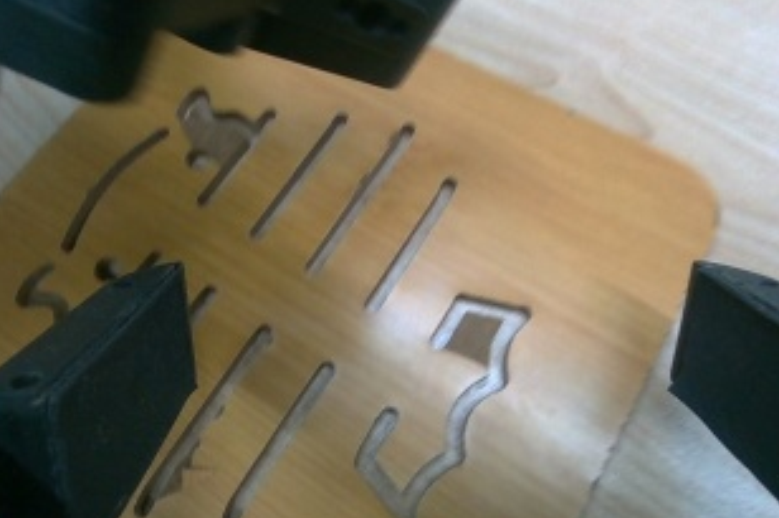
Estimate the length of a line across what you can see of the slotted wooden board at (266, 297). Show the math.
Actual size: about 14.1 cm
Endpoints: (13, 183), (608, 451)
Apparent size = sqrt((608 - 13)^2 + (451 - 183)^2) = 653 px
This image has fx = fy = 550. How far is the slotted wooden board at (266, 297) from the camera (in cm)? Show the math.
Depth = focal length * actual size / apparent size = 550 * 14.1 / 653 = 11.9 cm
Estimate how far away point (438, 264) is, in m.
0.117
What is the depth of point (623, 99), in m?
0.129
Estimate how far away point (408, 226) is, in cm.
11.9
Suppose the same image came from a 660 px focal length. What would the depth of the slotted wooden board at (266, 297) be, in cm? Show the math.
Depth = focal length * actual size / apparent size = 660 * 14.1 / 653 = 14.3 cm
